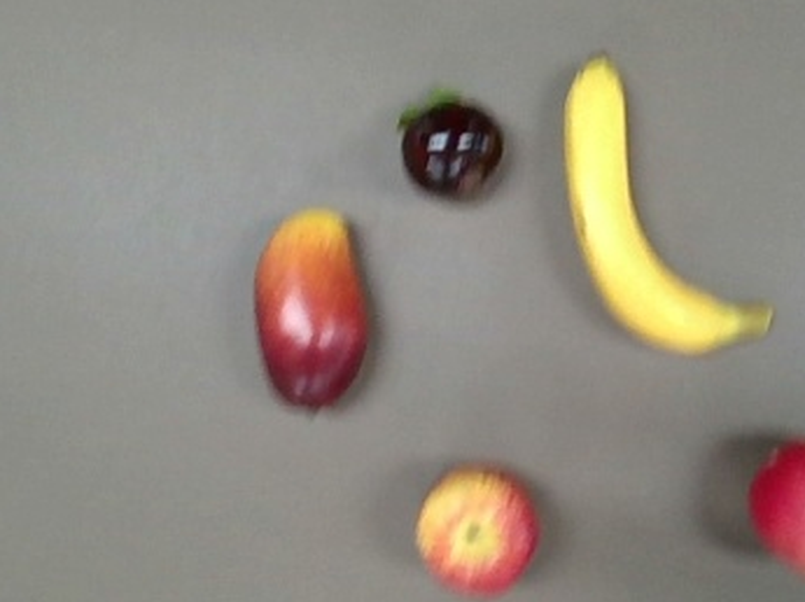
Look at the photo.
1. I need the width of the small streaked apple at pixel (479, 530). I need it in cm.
About 6.9 centimetres.
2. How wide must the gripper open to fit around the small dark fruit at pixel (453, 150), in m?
About 0.058 metres.
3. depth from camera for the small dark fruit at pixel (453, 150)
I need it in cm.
About 52.2 centimetres.
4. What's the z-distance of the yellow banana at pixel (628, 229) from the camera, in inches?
About 20.7 inches.
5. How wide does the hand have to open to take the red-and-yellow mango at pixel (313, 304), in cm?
About 6.8 centimetres.
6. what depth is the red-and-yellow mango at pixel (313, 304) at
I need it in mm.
About 530 millimetres.
